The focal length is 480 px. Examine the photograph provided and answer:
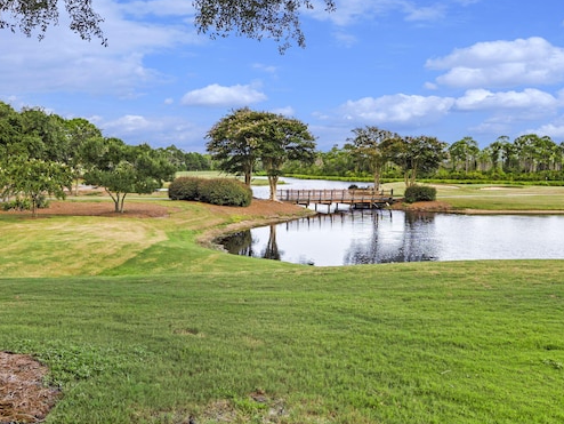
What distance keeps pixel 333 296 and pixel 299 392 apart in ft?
15.4

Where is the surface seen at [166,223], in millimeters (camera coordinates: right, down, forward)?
(-6885, 676, 28228)

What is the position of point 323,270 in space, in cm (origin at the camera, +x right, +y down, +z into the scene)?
(117, 164, 1349)

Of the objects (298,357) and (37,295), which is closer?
(298,357)

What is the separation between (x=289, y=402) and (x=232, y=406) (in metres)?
0.48

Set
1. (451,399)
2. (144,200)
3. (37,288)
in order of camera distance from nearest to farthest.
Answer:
(451,399)
(37,288)
(144,200)

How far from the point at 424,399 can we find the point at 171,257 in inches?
622

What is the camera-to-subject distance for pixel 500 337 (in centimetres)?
609

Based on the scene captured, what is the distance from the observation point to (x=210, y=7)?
571 cm

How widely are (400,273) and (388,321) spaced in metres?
5.20

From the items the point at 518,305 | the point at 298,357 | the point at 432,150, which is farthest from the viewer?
the point at 432,150

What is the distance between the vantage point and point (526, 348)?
575 centimetres

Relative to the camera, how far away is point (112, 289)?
9772 millimetres

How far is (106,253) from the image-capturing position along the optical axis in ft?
62.9

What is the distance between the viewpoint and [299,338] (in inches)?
233

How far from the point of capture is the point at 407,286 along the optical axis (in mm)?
9875

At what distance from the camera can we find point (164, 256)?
62.7 feet

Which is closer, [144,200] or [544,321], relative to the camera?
[544,321]

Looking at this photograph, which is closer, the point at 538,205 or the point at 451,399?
the point at 451,399

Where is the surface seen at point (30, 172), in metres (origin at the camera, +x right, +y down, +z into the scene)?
(-13.60, -2.16, 25.52)

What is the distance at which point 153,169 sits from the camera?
30.4 metres

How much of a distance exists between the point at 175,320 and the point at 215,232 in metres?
23.2

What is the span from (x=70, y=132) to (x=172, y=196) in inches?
1197
